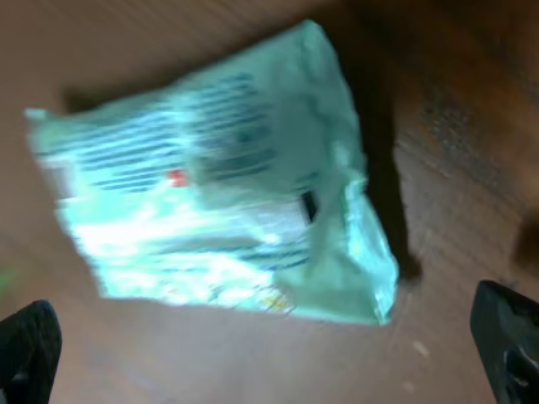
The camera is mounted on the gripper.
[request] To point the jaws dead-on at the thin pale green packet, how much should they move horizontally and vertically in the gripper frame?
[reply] 1.3 cm to the left / 2.5 cm up.
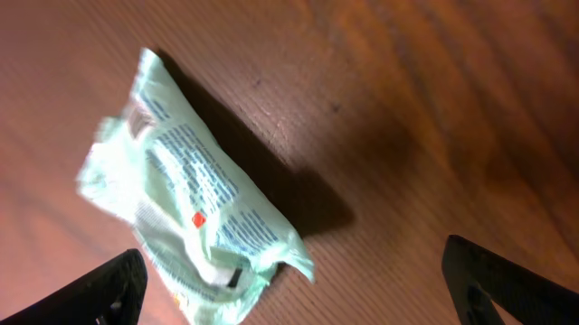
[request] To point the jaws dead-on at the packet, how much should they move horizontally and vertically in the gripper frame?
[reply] 5.4 cm to the left / 1.2 cm up.
